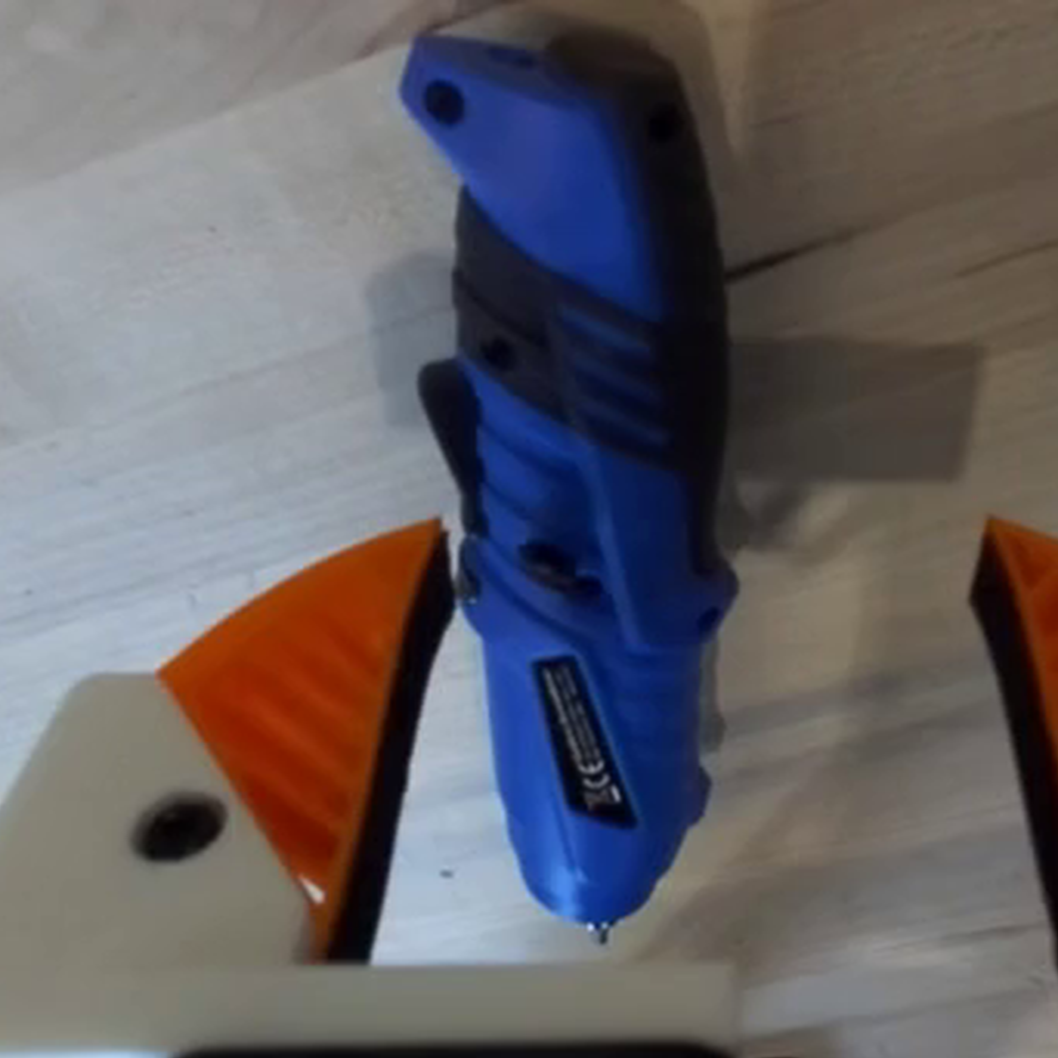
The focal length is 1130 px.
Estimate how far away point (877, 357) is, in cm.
23.5
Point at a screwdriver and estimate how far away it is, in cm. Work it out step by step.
Position in the image: (576, 465)
Edge pixels: (459, 484), (721, 468)
Size in pixels = √((721 - 459)² + (484 - 468)²) = 262 px
Actual size ≈ 5.1 cm
Depth = focal length · actual size / size in pixels = 1130 · 5.1 / 262 = 22.0 cm
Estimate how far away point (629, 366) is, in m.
0.198
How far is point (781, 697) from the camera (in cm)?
29.3
